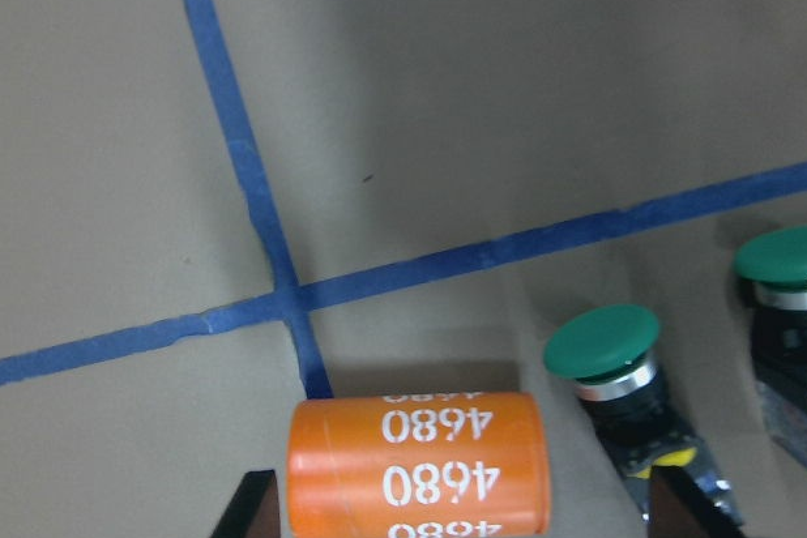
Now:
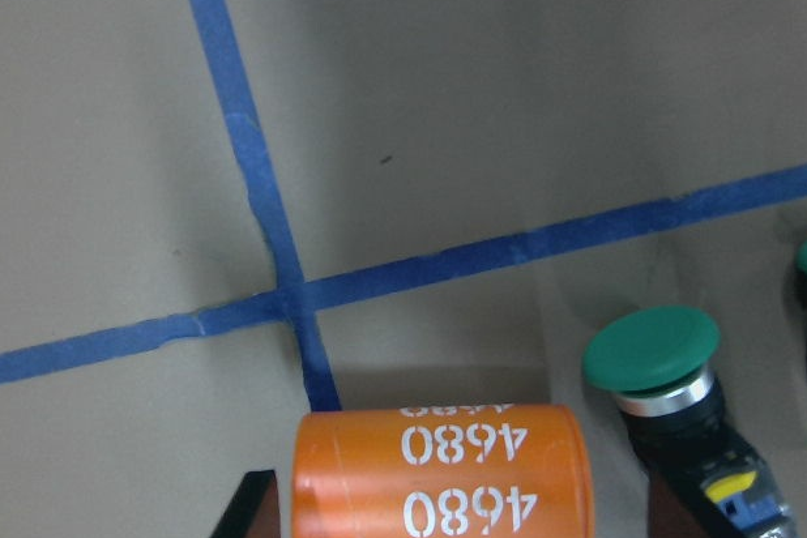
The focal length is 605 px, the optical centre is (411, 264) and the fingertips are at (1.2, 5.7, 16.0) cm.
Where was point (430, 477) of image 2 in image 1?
[407, 453]
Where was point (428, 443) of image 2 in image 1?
[406, 424]
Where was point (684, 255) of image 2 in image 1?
[635, 260]
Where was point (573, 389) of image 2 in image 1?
[540, 379]
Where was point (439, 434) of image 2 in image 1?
[415, 417]
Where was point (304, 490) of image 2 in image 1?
[298, 466]
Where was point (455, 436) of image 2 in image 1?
[429, 419]
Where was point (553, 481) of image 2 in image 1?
[513, 456]
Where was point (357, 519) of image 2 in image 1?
[343, 490]
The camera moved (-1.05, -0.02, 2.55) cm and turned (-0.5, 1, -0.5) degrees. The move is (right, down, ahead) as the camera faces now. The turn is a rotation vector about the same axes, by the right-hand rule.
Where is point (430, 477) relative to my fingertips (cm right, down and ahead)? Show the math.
In image 1: (407, 453)
Lens distortion: small
With the camera's turn undone = (407, 453) rotated by (0.5, -1, 0.5) degrees = (395, 447)
Parallax in x = 395 - 430 = -35 px
Pixels from centre = 395 - 411 = -16 px
Depth = (focal length * move right - pixels from centre * move ahead) / parallax = (605 * (-1.05) - (-16) * 2.55) / (-35) = (-635.25 - (-40.8)) / (-35) = -594.45 / (-35) = 17.0 cm
Right of the camera = (x - centre x) * depth / focal length = (430 - 411) * 17.0 / 605 = 0.5 cm
Down from the camera = (y - centre y) * depth / focal length = (477 - 264) * 17.0 / 605 = 6.0 cm
Offset = (right, down, depth) - fingertips = (0.5, 6.0, 17.0) - (1.2, 5.7, 16.0) = (-0.7, 0.3, 1.0) cm
Would the fingertips close on that exact spot? maybe
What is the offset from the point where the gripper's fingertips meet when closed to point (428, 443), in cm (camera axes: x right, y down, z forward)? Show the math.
In image 1: (406, 424)
Lens distortion: small
With the camera's turn undone = (406, 424) rotated by (0.5, -1, 0.5) degrees = (394, 418)
Parallax in x = 394 - 428 = -34 px
Pixels from centre = 394 - 411 = -17 px
Depth = (focal length * move right - pixels from centre * move ahead) / parallax = (605 * (-1.05) - (-17) * 2.55) / (-34) = (-635.25 - (-43.35)) / (-34) = -591.9 / (-34) = 17.4 cm
Right of the camera = (x - centre x) * depth / focal length = (428 - 411) * 17.4 / 605 = 0.5 cm
Down from the camera = (y - centre y) * depth / focal length = (443 - 264) * 17.4 / 605 = 5.1 cm
Offset = (right, down, depth) - fingertips = (0.5, 5.1, 17.4) - (1.2, 5.7, 16.0) = (-0.7, -0.6, 1.4) cm
Would the fingertips close on that exact spot? maybe
